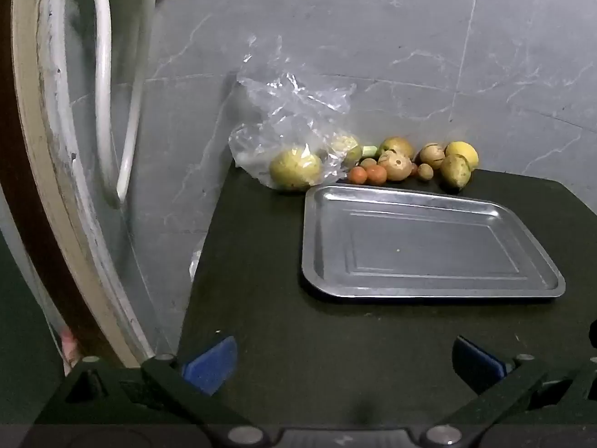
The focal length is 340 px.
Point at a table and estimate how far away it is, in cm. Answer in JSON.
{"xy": [260, 304], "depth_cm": 30.4}
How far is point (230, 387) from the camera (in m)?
0.236
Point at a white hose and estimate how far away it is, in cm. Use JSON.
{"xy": [103, 76], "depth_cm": 27.0}
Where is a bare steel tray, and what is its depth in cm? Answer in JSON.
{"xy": [429, 290], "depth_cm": 33.4}
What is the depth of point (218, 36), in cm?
42.0
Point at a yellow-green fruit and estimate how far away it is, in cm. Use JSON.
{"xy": [295, 169], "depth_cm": 43.2}
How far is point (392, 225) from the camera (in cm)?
42.6
